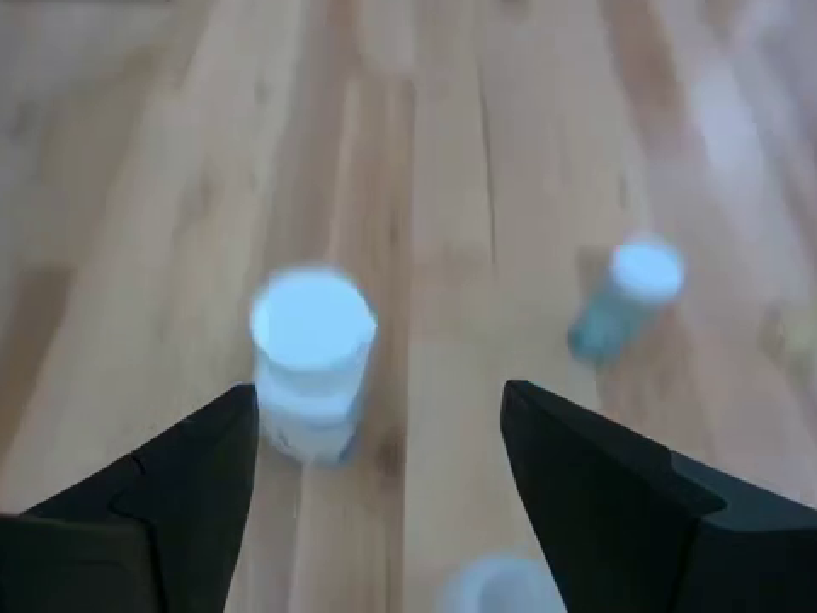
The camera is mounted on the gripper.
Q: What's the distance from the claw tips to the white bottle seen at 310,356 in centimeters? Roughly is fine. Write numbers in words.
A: Seven centimetres.
